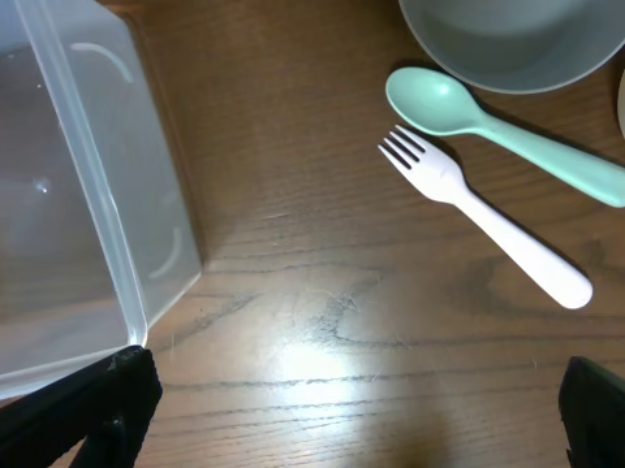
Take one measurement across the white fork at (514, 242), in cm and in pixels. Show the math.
True size ≈ 15.6 cm
Edge pixels: (393, 139), (586, 304)
Size in the image = √((586 − 393)² + (304 − 139)²) = 254 px
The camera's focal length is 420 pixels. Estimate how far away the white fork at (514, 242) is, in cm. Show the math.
Depth = focal length × true size / size in the image = 420 × 15.6 / 254 = 25.8 cm
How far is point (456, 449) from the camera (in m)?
0.286
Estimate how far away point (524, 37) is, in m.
0.236
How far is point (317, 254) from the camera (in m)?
0.264
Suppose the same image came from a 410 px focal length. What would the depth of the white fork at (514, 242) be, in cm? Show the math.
Depth = focal length × true size / size in the image = 410 × 15.6 / 254 = 25.2 cm
